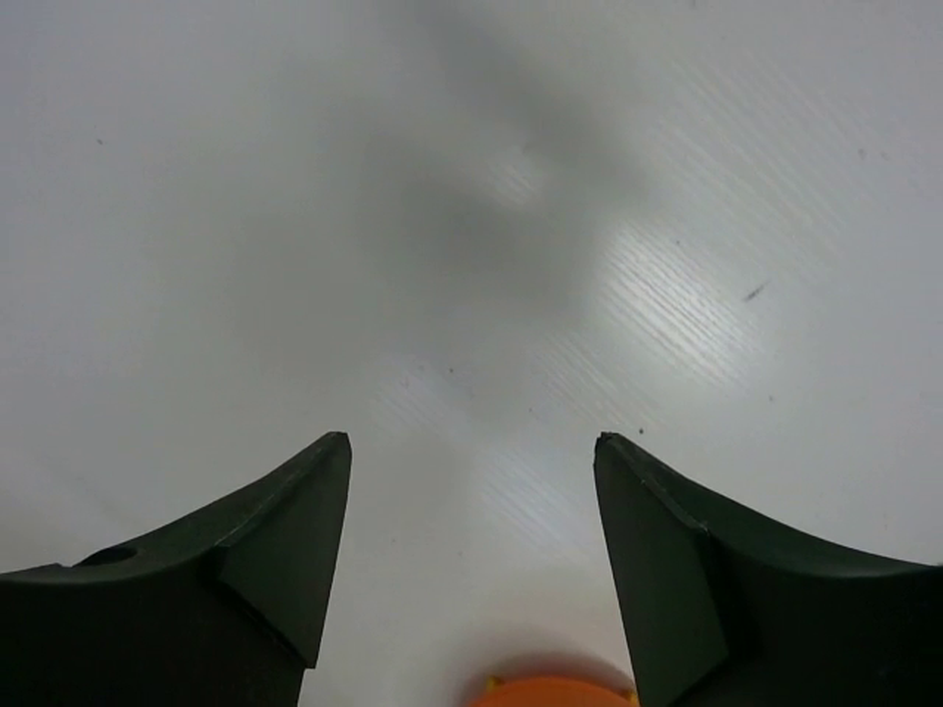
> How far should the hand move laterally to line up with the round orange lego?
Right 4.4 centimeters.
